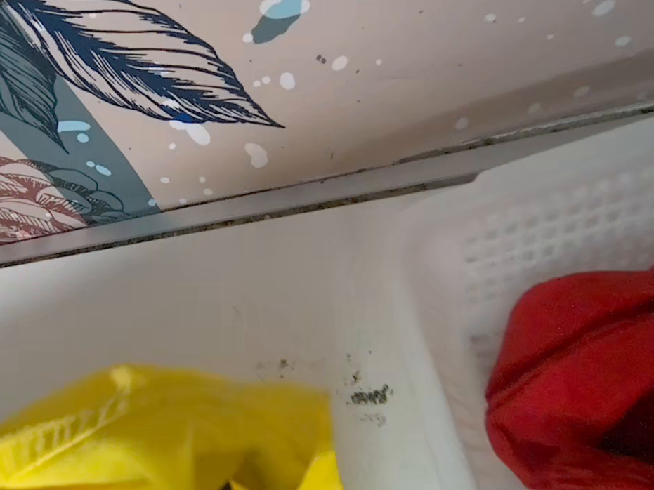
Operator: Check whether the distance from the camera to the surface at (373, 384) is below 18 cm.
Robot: Nope
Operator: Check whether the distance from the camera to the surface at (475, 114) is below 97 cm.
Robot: Yep
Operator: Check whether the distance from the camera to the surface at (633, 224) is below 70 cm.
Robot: Yep
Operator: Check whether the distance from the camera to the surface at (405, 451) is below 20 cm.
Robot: Nope
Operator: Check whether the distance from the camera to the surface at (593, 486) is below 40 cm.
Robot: Yep
